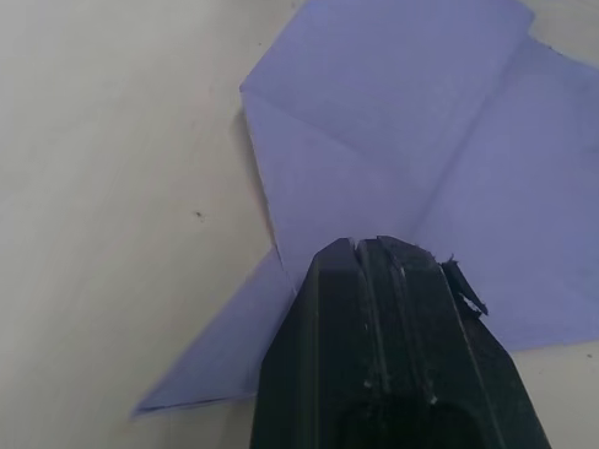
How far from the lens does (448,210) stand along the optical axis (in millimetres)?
104

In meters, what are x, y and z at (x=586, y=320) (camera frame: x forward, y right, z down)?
(0.094, 0.058, 0.019)

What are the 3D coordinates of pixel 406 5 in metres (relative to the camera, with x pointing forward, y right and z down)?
(0.120, 0.027, -0.056)

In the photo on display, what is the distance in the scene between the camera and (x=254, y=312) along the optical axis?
0.09 m

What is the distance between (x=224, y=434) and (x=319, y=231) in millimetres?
40

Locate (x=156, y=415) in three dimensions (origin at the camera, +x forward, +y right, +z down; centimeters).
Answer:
(8.3, -2.4, 3.2)

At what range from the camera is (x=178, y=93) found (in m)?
0.12

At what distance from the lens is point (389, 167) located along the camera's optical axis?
0.10m

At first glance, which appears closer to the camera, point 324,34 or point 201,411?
point 201,411

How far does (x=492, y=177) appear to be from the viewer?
0.11 m

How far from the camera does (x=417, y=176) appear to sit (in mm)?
104

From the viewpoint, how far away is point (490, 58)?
0.12 m

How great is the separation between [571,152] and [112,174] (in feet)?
0.35

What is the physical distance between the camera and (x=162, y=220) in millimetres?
101

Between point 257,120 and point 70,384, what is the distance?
6.2 centimetres

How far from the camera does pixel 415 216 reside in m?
0.10

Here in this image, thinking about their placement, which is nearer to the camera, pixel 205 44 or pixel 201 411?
pixel 201 411

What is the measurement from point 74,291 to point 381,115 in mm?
73

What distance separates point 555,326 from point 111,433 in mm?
84

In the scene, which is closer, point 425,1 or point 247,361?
point 247,361

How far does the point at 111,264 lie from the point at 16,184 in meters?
0.03
